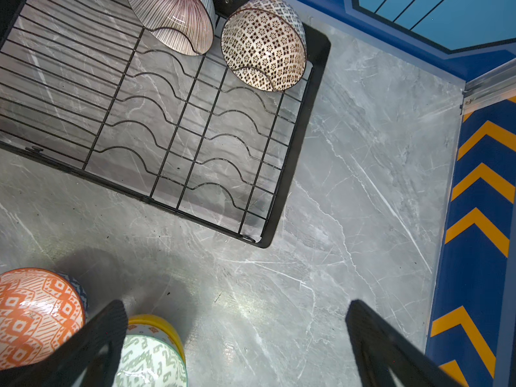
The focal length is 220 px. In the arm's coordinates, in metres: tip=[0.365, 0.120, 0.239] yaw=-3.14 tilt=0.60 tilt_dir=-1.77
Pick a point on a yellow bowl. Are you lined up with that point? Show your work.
Yellow bowl: at (161, 323)
Spot straight below the gripper: (216, 243)
Error right in the image ≈ -0.066 m
Error up in the image ≈ -0.080 m
Image right, in the arm's axes = (cos(yaw), sin(yaw)) = (cos(-3.14), sin(-3.14)) = (-1.000, -0.002)
Image up, in the arm's axes = (-sin(yaw), cos(yaw)) = (0.002, -1.000)
Move = error right · image right + error up · image up = -0.066 · (-1.000, -0.002) + (-0.080) · (0.002, -1.000) = (0.066, 0.080) m
Target = tip + move = (0.365, 0.120) + (0.066, 0.080) = (0.431, 0.200) m
Length of the move = √(0.066² + 0.080²) = 0.104 m
Lined up (within 0.02 m)? 0.104 ≥ 0.02, so no
